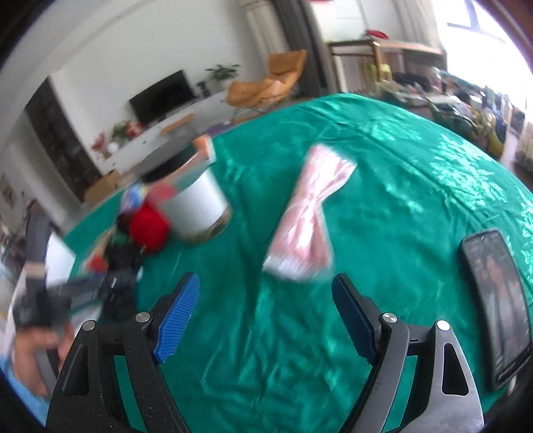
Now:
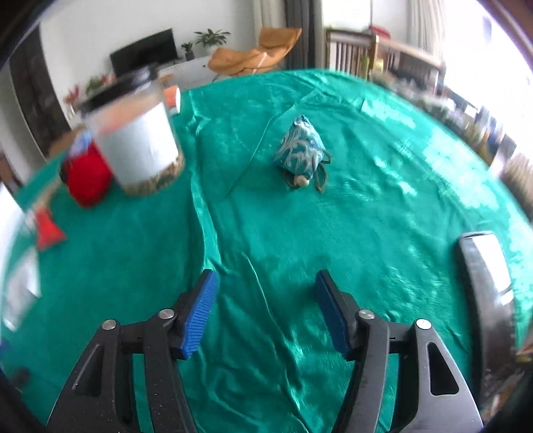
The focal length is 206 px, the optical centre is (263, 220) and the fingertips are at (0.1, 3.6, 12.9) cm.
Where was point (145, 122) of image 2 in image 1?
[196, 188]
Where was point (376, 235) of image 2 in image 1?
[387, 254]
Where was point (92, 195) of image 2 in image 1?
[155, 244]
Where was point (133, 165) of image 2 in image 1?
[190, 221]
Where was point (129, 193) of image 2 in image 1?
[188, 241]
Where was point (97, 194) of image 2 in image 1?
[160, 243]
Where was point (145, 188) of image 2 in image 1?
[201, 237]
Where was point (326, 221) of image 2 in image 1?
[347, 248]
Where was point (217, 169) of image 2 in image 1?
[260, 213]
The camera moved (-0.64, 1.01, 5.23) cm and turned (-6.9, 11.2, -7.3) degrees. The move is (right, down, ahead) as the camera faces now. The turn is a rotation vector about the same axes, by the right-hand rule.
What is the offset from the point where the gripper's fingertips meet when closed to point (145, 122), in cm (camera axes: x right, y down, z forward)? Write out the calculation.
Match in image 1: (196, 188)
Lens distortion: too large to triangulate
Depth ≈ 13.7 cm
Right of the camera ≈ -9.9 cm
Down from the camera ≈ -8.2 cm
Offset = (right, down, depth) − fingertips = (-9.9, -8.2, 13.7) − (0.1, 3.6, 12.9) = (-10.0, -11.8, 0.8) cm
Is that point where the fingertips would close? no
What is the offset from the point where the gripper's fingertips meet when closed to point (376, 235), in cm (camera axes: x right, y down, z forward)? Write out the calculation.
Match in image 1: (387, 254)
Lens distortion: too large to triangulate
Depth ≈ 13.9 cm
Right of the camera ≈ 8.5 cm
Down from the camera ≈ 1.1 cm
Offset = (right, down, depth) − fingertips = (8.5, 1.1, 13.9) − (0.1, 3.6, 12.9) = (8.4, -2.5, 1.0) cm
Is that point where the fingertips would close? no
